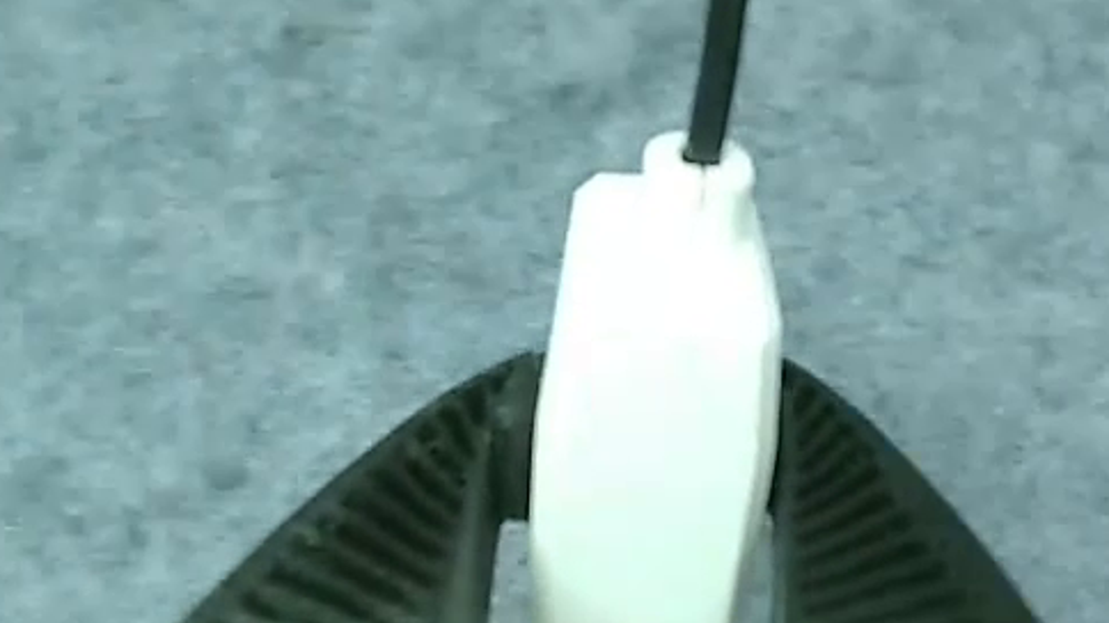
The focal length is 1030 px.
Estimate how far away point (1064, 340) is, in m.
0.162
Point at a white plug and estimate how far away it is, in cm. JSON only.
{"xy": [661, 379], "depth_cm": 10.5}
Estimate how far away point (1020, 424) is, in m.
0.165
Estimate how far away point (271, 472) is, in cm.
16.3
